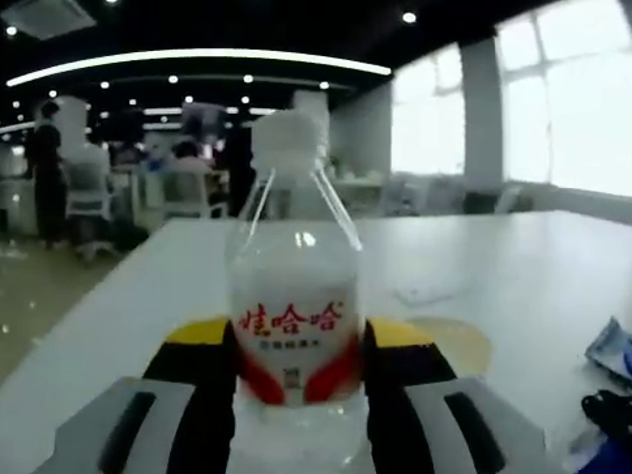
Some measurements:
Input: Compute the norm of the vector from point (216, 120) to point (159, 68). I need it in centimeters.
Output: 240.4 cm
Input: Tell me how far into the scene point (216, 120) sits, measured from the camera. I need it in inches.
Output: 111.2 in
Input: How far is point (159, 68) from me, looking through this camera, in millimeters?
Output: 3651 mm
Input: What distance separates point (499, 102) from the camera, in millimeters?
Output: 2217 mm
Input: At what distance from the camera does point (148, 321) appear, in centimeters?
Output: 26.9 cm
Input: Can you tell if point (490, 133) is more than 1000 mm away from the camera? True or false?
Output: True
